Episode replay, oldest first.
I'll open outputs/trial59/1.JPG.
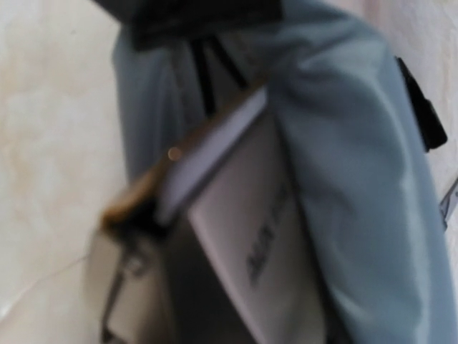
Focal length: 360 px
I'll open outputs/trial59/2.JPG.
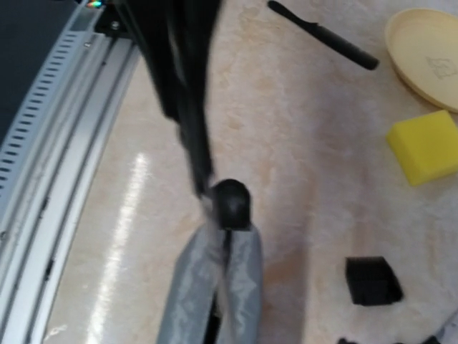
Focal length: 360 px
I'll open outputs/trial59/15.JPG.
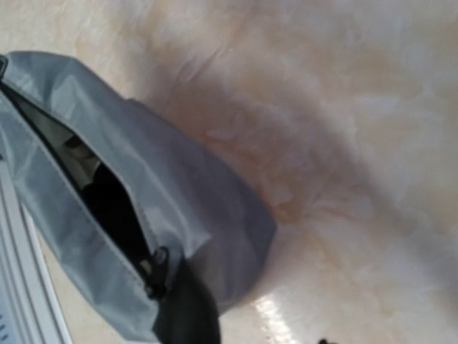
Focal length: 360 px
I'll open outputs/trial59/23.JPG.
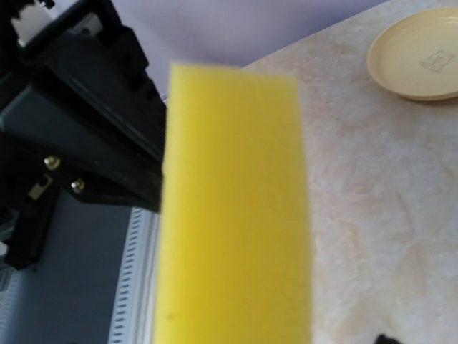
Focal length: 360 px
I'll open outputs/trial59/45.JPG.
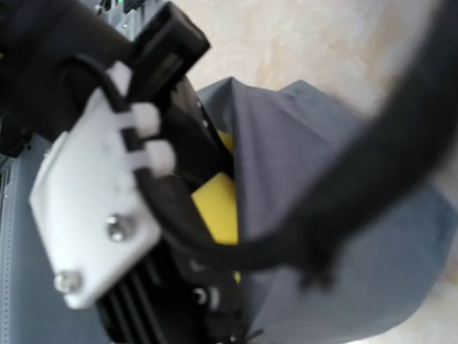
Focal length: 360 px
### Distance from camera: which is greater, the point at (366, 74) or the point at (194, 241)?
The point at (366, 74) lies farther out.

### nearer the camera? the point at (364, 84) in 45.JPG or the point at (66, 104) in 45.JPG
I'd say the point at (66, 104) in 45.JPG.

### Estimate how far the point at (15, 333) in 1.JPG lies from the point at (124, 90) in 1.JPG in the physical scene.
I get 78 mm.

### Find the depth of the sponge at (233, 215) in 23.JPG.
It's roughly 75 mm from the lens.

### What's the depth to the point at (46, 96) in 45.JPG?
Close to 124 mm.

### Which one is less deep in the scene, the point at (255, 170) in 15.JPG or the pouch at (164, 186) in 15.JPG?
Closer: the pouch at (164, 186) in 15.JPG

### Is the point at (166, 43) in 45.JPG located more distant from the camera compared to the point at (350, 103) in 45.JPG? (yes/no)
no

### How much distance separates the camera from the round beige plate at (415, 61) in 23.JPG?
487 mm or so.

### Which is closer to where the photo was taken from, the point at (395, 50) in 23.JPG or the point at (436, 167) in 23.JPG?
The point at (436, 167) in 23.JPG.

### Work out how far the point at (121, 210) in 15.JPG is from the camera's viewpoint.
About 165 mm.

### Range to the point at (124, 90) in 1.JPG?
105 mm from the camera.

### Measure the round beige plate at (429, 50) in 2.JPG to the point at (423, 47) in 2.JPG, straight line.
Somewhere around 11 mm.

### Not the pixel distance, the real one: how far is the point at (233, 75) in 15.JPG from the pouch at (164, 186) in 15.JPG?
Just about 119 mm.

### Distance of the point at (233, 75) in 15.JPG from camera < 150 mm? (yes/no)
no

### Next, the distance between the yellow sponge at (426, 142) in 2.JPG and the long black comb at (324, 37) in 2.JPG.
I get 211 mm.

